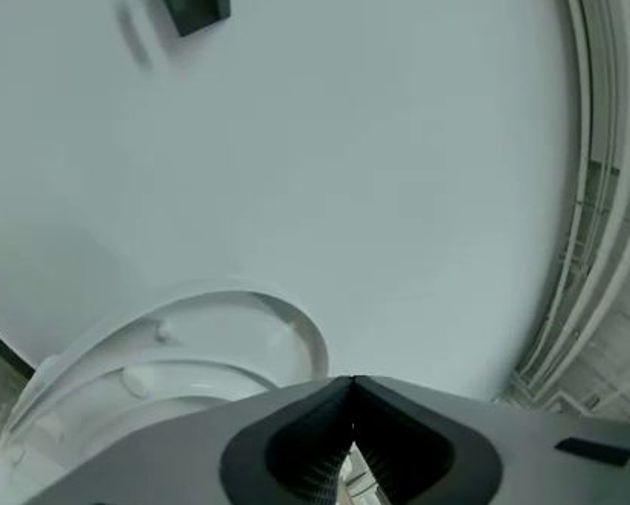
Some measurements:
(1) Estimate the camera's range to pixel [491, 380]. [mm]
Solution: Around 1472 mm
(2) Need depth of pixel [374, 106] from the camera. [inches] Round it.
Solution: Around 14 in
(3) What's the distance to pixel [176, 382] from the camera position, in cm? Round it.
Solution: Around 29 cm
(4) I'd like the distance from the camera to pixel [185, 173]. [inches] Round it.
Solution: Around 11 in
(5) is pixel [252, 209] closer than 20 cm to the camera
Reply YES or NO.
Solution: NO
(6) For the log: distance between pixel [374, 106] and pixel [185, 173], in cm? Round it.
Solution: Around 31 cm
